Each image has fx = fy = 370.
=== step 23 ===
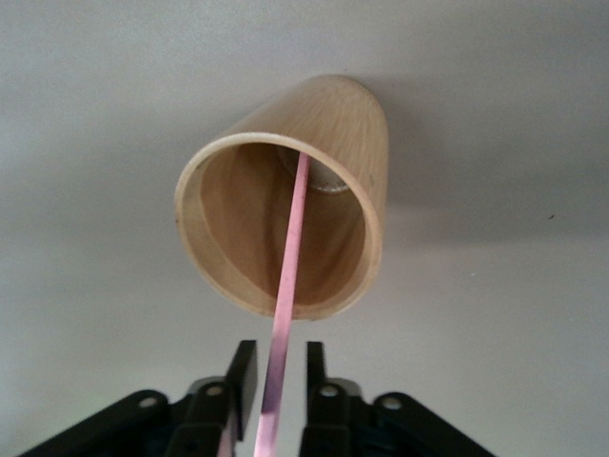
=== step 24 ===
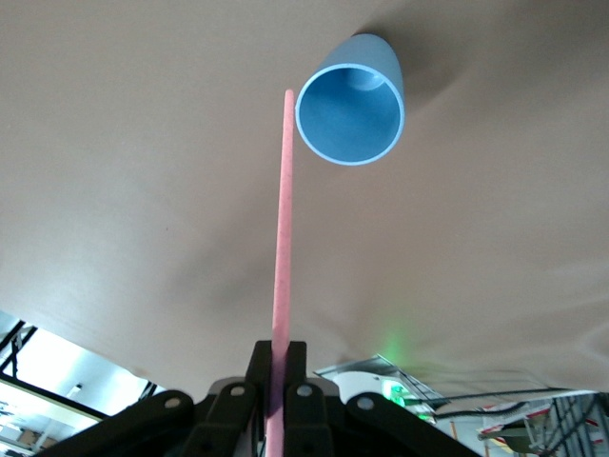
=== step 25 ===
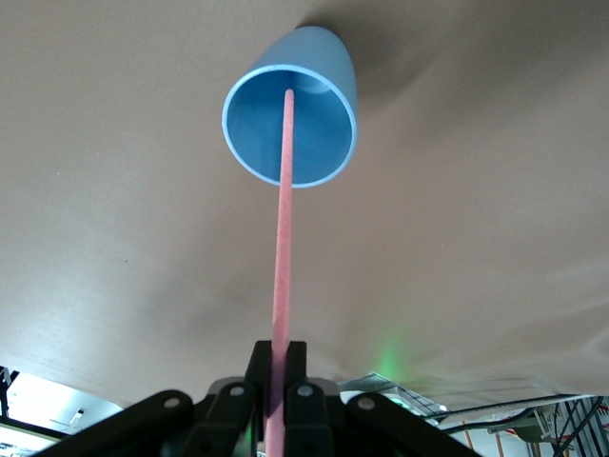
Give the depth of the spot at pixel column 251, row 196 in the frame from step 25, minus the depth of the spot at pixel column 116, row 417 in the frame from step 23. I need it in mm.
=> 287 millimetres.
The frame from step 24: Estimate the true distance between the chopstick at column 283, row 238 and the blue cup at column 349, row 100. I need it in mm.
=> 190 millimetres.
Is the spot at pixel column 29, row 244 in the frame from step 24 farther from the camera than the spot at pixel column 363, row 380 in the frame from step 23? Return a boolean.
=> True
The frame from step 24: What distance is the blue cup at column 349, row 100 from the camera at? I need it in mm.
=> 330 millimetres.
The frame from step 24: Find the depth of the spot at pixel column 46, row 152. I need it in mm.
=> 513 millimetres.
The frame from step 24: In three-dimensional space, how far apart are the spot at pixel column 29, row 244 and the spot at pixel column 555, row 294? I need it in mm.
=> 892 millimetres.
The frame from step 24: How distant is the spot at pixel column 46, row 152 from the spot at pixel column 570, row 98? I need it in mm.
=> 626 millimetres.
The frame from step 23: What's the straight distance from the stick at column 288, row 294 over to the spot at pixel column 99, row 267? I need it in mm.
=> 279 millimetres.
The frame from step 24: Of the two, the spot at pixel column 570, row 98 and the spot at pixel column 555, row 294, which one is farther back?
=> The spot at pixel column 555, row 294.
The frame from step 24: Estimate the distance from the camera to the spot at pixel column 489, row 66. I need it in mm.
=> 310 millimetres.
